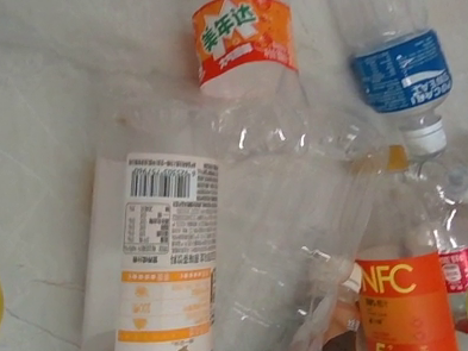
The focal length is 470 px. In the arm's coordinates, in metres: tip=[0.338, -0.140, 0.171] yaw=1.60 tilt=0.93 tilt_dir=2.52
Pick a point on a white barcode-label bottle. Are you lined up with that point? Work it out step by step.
White barcode-label bottle: pixel (160, 262)
Spot straight below the gripper: (18, 251)
Offset right in the image ≈ 0.040 m
Offset up in the image ≈ -0.003 m
Image right, in the arm's axes = (cos(yaw), sin(yaw)) = (cos(1.60), sin(1.60)) = (-0.029, 1.000)
Image up, in the arm's axes = (-sin(yaw), cos(yaw)) = (-1.000, -0.029)
Move = offset right × image right + offset up × image up = 0.040 × (-0.029, 1.000) + (-0.003) × (-1.000, -0.029) = (0.002, 0.040) m
Goal = tip + move = (0.338, -0.140) + (0.002, 0.040) = (0.340, -0.100) m
Length of the move = √(0.002² + 0.040²) = 0.040 m
Lined up (within 0.02 m)? 0.040 ≥ 0.02, so no
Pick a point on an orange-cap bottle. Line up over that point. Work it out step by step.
Orange-cap bottle: pixel (239, 18)
Spot straight below the gripper: (18, 251)
Offset right in the image ≈ 0.084 m
Offset up in the image ≈ 0.117 m
Image right, in the arm's axes = (cos(yaw), sin(yaw)) = (cos(1.60), sin(1.60)) = (-0.029, 1.000)
Image up, in the arm's axes = (-sin(yaw), cos(yaw)) = (-1.000, -0.029)
Move = offset right × image right + offset up × image up = 0.084 × (-0.029, 1.000) + 0.117 × (-1.000, -0.029) = (-0.119, 0.081) m
Goal = tip + move = (0.338, -0.140) + (-0.119, 0.081) = (0.219, -0.059) m
Length of the move = √((-0.119)² + 0.081²) = 0.144 m
Lined up to begin with (within 0.02 m)? 0.144 ≥ 0.02, so no
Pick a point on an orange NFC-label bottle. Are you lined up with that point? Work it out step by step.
Orange NFC-label bottle: pixel (406, 315)
Spot straight below the gripper: (18, 251)
Offset right in the image ≈ 0.221 m
Offset up in the image ≈ -0.046 m
Image right, in the arm's axes = (cos(yaw), sin(yaw)) = (cos(1.60), sin(1.60)) = (-0.029, 1.000)
Image up, in the arm's axes = (-sin(yaw), cos(yaw)) = (-1.000, -0.029)
Move = offset right × image right + offset up × image up = 0.221 × (-0.029, 1.000) + (-0.046) × (-1.000, -0.029) = (0.040, 0.222) m
Goal = tip + move = (0.338, -0.140) + (0.040, 0.222) = (0.378, 0.082) m
Length of the move = √(0.040² + 0.222²) = 0.226 m
Lined up (within 0.02 m)? 0.226 ≥ 0.02, so no
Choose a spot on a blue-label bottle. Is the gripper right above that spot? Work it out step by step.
Blue-label bottle: pixel (398, 66)
Spot straight below the gripper: (18, 251)
Offset right in the image ≈ 0.227 m
Offset up in the image ≈ 0.118 m
Image right, in the arm's axes = (cos(yaw), sin(yaw)) = (cos(1.60), sin(1.60)) = (-0.029, 1.000)
Image up, in the arm's axes = (-sin(yaw), cos(yaw)) = (-1.000, -0.029)
Move = offset right × image right + offset up × image up = 0.227 × (-0.029, 1.000) + 0.118 × (-1.000, -0.029) = (-0.125, 0.224) m
Goal = tip + move = (0.338, -0.140) + (-0.125, 0.224) = (0.213, 0.084) m
Length of the move = √((-0.125)² + 0.224²) = 0.257 m
Lined up (within 0.02 m)? 0.257 ≥ 0.02, so no
